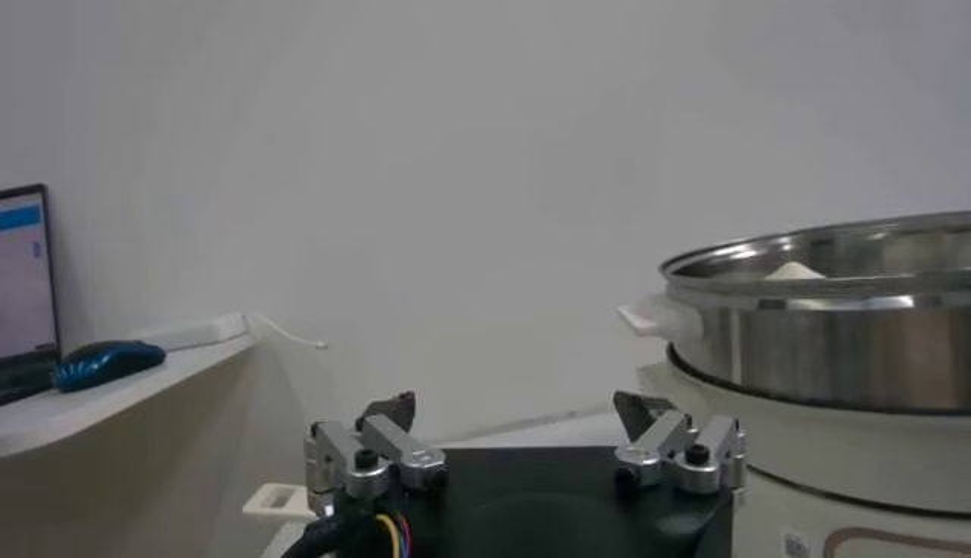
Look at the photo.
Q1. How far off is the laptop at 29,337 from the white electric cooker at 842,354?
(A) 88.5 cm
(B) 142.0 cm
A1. (A) 88.5 cm

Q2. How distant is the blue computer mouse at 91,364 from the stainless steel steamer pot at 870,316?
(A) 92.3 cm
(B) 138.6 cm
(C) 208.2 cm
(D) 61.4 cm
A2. (D) 61.4 cm

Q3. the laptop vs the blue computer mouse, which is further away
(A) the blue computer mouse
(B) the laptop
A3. (B) the laptop

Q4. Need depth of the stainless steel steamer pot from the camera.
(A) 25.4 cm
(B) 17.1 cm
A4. (A) 25.4 cm

